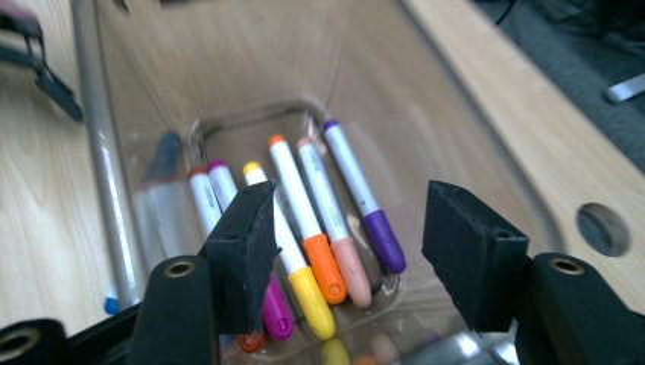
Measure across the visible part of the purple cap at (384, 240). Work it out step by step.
Physical size ≈ 4.7 cm
Edges: (371, 213), (400, 273)
Size in pixels = √((400 - 371)² + (273 - 213)²) = 67 px
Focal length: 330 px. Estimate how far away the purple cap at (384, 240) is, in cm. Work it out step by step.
Distance from the camera = focal length · physical size / size in pixels = 330 · 4.7 / 67 = 23.1 cm
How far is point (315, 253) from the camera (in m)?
0.226
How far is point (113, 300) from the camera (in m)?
0.203
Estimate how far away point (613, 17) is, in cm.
133.9
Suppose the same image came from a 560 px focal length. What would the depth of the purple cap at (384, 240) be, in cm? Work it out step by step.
Distance from the camera = focal length · physical size / size in pixels = 560 · 4.7 / 67 = 39.3 cm
